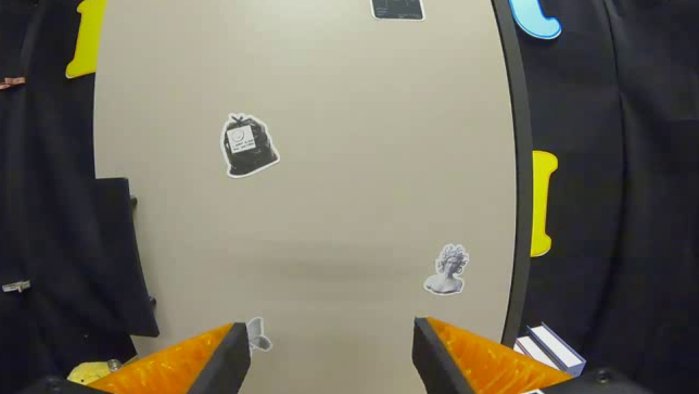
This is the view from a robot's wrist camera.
How far into the scene is the spot at pixel <626, 193>, counting from the camera?
Answer:
742 mm
Need depth of the spot at pixel <573, 173> from the camera.
Answer:
754 mm
what's the real distance the spot at pixel <81, 102> to the spot at pixel <86, 254>
Answer:
443 mm
So how far away from us is the spot at pixel <81, 102> in this picture?
Answer:
681 mm
